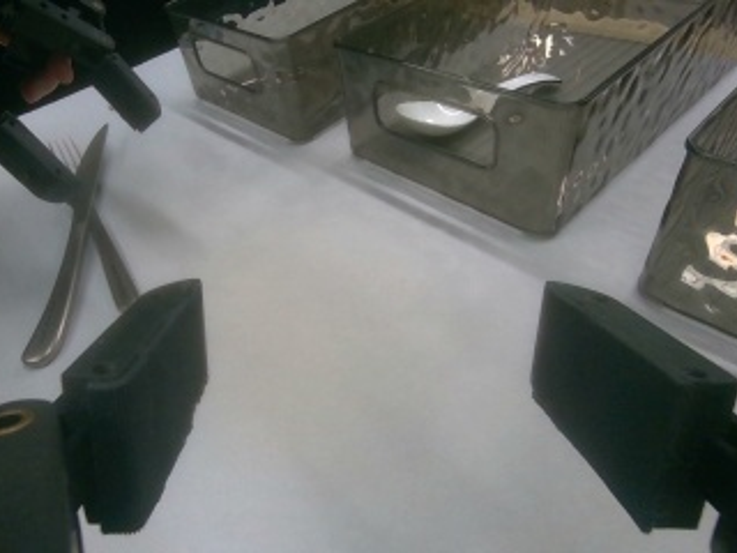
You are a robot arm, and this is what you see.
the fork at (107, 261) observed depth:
29.0 centimetres.
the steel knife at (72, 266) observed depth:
28.7 centimetres.
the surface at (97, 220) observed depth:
32.0 centimetres.
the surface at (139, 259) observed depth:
29.1 centimetres.
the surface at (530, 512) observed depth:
17.8 centimetres.
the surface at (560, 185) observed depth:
24.6 centimetres.
